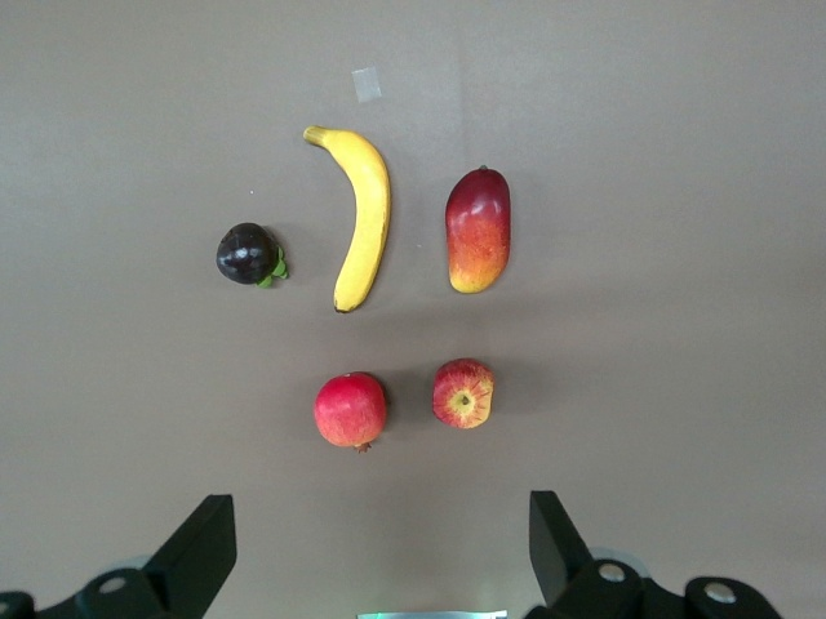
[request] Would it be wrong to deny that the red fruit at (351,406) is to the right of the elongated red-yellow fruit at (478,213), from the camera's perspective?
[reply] no
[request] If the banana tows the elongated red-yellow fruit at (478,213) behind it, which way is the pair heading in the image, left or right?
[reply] left
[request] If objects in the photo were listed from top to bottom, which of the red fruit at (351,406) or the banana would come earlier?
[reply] the banana
